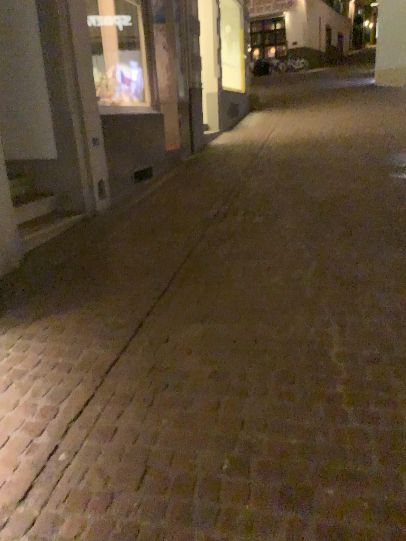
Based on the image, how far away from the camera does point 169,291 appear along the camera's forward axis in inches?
119

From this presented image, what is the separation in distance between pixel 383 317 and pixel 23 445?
192cm

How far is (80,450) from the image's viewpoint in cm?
180

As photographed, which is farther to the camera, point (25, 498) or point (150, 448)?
point (150, 448)

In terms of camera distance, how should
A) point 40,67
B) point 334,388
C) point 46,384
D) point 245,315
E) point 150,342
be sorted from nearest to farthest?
1. point 334,388
2. point 46,384
3. point 150,342
4. point 245,315
5. point 40,67

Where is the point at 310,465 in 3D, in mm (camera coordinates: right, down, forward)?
(392, 723, 1635)

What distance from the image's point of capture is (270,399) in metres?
1.97

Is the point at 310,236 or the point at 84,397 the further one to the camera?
the point at 310,236

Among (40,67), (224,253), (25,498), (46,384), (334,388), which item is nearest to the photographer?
(25,498)

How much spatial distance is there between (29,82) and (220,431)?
376 centimetres

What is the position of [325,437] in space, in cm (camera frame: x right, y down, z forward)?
(48, 67, 175)

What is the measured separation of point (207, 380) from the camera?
6.99ft

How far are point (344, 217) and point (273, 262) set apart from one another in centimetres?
118

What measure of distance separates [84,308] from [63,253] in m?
0.99

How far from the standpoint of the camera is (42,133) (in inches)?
171

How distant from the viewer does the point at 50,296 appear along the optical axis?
303cm

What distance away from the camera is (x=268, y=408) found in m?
1.92

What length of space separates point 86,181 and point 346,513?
3.74 metres

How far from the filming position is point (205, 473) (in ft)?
5.39

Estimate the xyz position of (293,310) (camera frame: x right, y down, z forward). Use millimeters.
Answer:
(539, 271, 2664)

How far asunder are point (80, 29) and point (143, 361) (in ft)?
10.8

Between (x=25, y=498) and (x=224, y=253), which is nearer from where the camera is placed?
(x=25, y=498)

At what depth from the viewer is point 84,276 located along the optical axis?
130 inches
